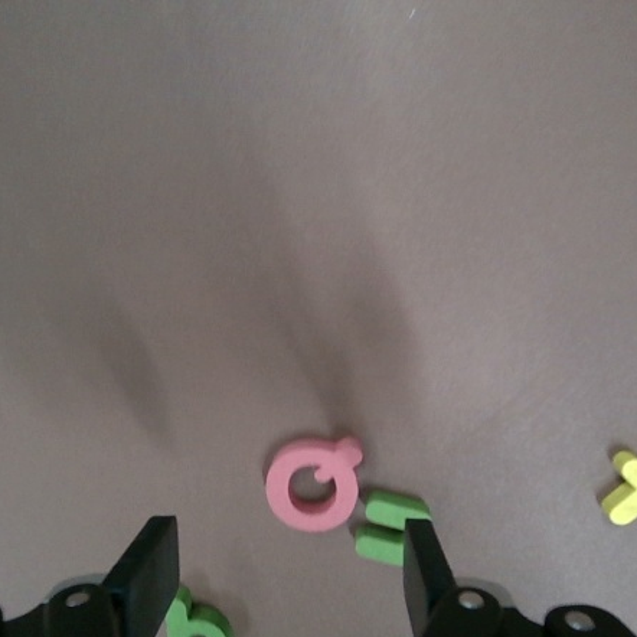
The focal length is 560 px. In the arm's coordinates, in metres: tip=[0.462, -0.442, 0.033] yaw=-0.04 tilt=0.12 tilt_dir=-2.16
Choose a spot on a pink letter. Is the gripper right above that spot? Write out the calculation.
Pink letter: pixel (335, 460)
Where the gripper would land: (301, 508)
Gap right in the image ≈ 0.012 m
Gap up in the image ≈ 0.020 m
Image right, in the arm's axes = (cos(yaw), sin(yaw)) = (cos(-0.04), sin(-0.04)) = (0.999, -0.040)
Image up, in the arm's axes = (-sin(yaw), cos(yaw)) = (0.040, 0.999)
Move = gap right × image right + gap up × image up = 0.012 × (0.999, -0.040) + 0.020 × (0.040, 0.999) = (0.013, 0.019) m
Target = tip + move = (0.462, -0.442) + (0.013, 0.019) = (0.475, -0.423) m
Length of the move = √(0.013² + 0.019²) = 0.023 m
Lined up (within 0.02 m)? 0.023 ≥ 0.02, so no
